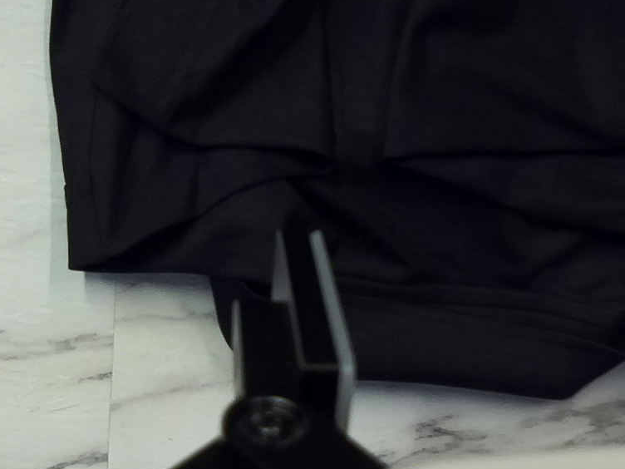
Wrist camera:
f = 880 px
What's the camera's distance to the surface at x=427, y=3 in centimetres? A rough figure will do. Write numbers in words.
Thirty-eight centimetres
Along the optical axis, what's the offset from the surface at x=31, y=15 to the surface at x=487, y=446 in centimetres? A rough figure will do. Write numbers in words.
Eight centimetres
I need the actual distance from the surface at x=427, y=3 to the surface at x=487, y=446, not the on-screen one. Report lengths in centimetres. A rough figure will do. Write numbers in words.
Twenty-one centimetres
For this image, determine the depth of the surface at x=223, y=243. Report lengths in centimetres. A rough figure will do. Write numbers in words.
Thirty-five centimetres
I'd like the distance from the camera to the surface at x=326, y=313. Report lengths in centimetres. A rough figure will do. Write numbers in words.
Twelve centimetres
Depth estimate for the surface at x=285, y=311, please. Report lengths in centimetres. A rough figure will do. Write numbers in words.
Fourteen centimetres
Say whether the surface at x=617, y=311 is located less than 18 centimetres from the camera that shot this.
No
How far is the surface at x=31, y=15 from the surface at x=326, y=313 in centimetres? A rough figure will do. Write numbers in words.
Twenty-eight centimetres
